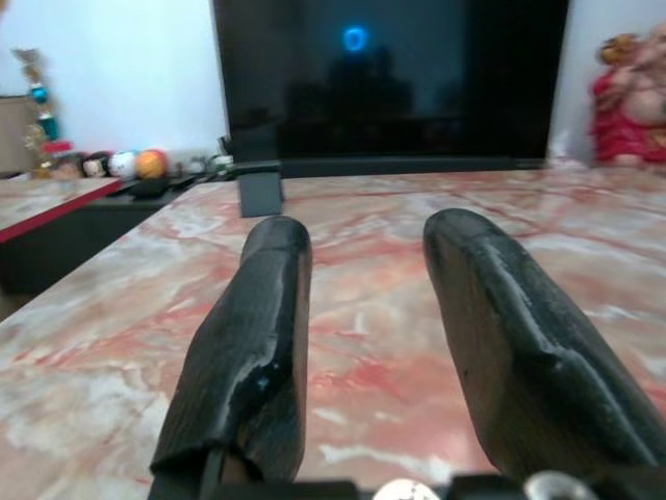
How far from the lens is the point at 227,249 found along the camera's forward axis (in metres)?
0.524

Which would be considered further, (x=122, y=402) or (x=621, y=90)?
(x=621, y=90)

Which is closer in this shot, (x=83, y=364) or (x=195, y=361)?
(x=195, y=361)

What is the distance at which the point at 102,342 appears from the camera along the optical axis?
354 millimetres

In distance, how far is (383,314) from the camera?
0.364 metres

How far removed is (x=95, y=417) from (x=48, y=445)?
0.089 feet

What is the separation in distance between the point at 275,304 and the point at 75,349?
1.160 feet

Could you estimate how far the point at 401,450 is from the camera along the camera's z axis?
0.235m

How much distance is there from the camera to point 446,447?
0.770 ft

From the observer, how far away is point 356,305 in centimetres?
38.0

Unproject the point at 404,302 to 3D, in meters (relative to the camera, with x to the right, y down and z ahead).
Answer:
(0.068, 0.050, 0.380)

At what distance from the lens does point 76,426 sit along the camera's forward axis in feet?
0.877

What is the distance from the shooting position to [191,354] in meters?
0.067

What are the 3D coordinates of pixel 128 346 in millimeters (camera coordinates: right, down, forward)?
(-166, 81, 345)

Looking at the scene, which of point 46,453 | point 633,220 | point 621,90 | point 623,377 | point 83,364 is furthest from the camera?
point 621,90

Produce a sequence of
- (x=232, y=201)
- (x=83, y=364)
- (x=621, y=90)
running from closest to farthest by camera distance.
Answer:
(x=83, y=364) < (x=232, y=201) < (x=621, y=90)

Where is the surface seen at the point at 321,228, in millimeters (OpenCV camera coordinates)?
(-12, -26, 570)

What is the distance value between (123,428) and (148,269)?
0.251 metres

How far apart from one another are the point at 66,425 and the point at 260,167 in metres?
0.444

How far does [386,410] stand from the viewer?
26.2 cm

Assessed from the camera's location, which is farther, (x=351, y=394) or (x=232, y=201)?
(x=232, y=201)

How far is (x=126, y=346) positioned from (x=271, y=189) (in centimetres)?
35.1

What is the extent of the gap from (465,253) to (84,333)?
1.258 ft
